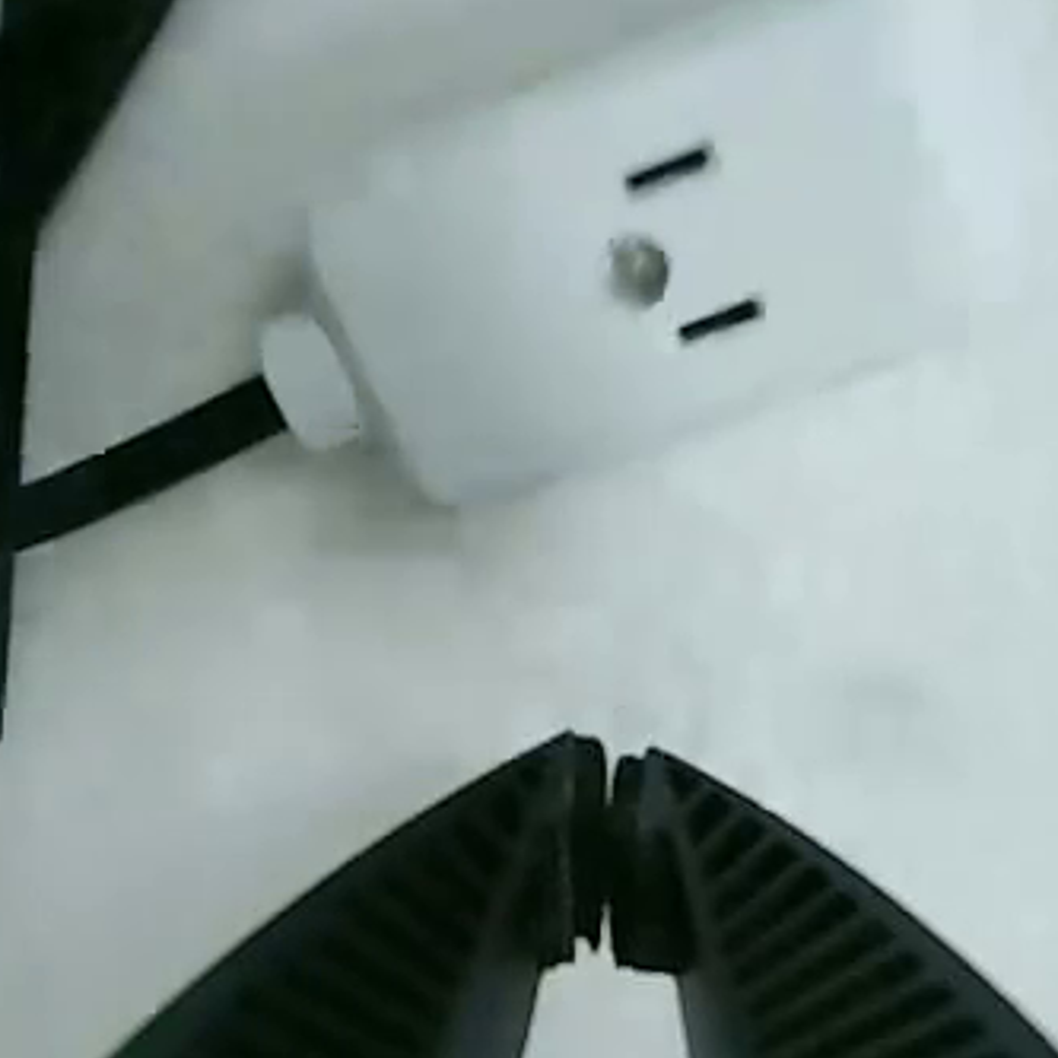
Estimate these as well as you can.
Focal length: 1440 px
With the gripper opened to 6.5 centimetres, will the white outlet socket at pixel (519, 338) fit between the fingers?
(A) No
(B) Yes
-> B
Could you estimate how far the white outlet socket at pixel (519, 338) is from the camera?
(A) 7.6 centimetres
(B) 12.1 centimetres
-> B
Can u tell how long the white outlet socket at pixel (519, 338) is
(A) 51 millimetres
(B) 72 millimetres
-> A
